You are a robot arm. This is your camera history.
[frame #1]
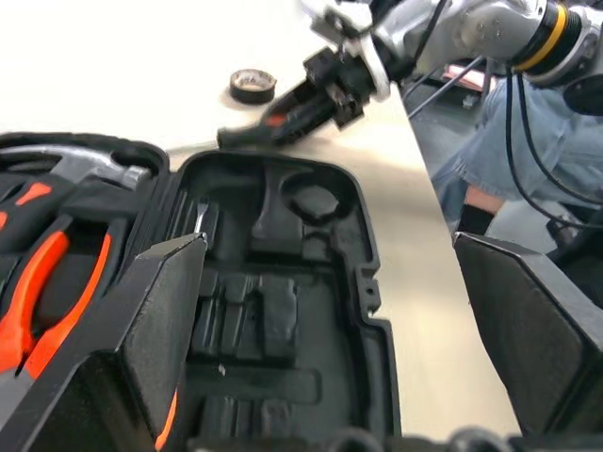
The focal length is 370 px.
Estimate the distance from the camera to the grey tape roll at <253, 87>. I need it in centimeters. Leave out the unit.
37.3
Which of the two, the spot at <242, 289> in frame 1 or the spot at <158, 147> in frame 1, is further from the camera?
spot at <158, 147> in frame 1
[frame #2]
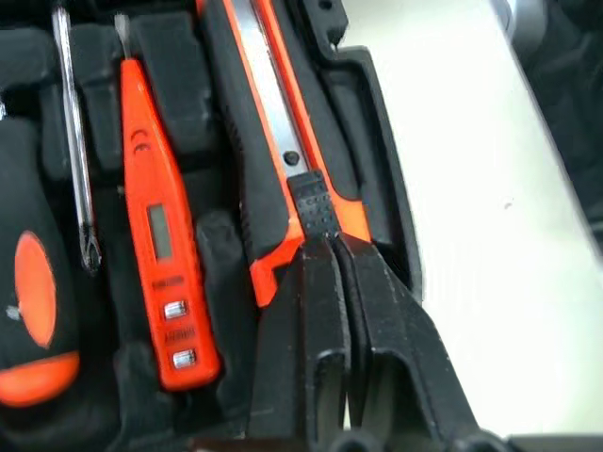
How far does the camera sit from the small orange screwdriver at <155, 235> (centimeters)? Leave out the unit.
10.7
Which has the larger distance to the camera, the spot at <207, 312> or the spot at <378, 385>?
spot at <207, 312>
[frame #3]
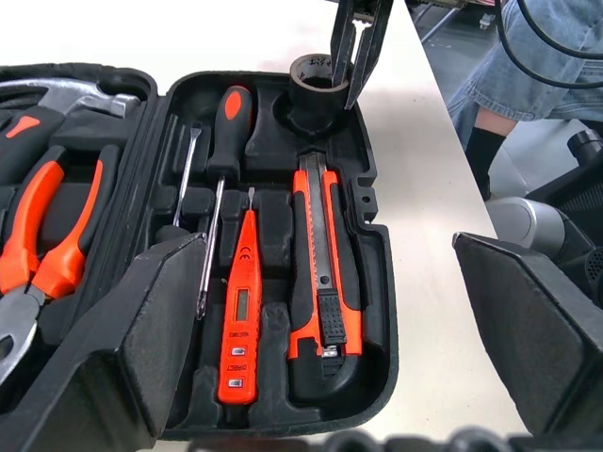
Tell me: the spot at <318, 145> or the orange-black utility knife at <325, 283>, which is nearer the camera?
orange-black utility knife at <325, 283>
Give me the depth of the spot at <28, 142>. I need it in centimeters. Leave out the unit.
22.7
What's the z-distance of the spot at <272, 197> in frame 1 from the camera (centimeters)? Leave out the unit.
26.8
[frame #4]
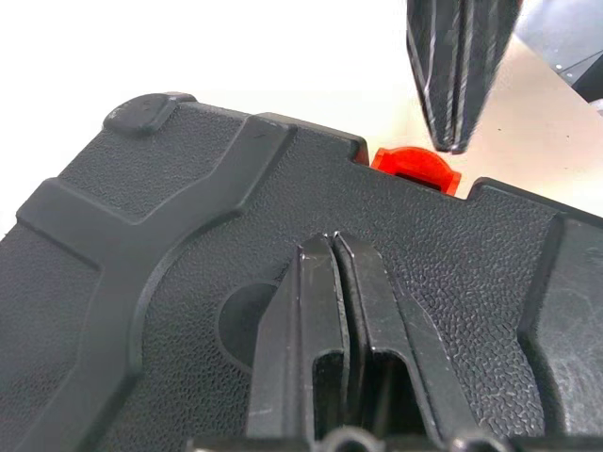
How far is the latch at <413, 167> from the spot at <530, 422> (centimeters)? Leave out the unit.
7.9
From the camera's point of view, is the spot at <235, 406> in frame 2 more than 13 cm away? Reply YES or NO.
NO
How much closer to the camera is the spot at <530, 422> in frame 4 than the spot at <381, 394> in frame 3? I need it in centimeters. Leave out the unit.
7.9
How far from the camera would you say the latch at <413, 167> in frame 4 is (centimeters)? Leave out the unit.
12.7
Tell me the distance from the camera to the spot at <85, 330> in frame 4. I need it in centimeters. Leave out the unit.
10.1
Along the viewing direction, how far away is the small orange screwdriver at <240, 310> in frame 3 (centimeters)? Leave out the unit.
17.9
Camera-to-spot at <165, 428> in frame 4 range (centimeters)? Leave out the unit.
8.8
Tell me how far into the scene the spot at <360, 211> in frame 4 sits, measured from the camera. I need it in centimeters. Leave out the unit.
11.0
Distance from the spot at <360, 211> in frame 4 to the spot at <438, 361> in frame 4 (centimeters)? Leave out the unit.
5.7
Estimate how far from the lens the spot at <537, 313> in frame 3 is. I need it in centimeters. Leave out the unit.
6.8
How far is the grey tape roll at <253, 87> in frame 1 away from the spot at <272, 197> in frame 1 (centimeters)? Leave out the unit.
16.1
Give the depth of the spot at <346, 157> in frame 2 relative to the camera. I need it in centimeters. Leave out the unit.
11.4
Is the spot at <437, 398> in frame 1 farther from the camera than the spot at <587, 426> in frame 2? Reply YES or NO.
YES
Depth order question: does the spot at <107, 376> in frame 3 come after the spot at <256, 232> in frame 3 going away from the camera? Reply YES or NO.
NO
